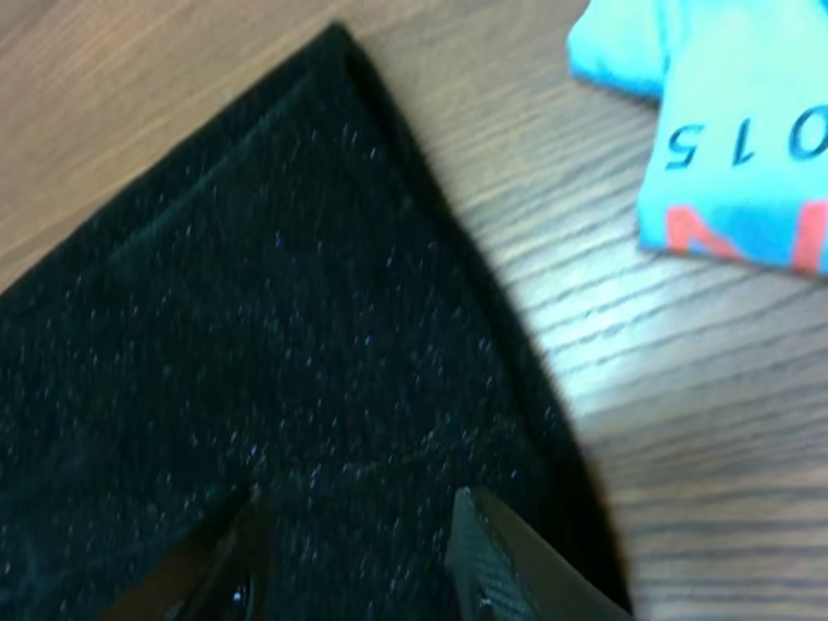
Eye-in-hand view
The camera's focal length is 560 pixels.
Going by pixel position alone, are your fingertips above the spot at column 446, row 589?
Yes.
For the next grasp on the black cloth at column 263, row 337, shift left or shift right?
Left.
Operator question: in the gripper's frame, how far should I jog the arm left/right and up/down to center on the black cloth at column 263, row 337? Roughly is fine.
Left: 2 in, then down: 2 in.
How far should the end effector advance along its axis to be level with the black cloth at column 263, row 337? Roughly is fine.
6 in.
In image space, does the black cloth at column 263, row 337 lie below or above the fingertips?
Above.
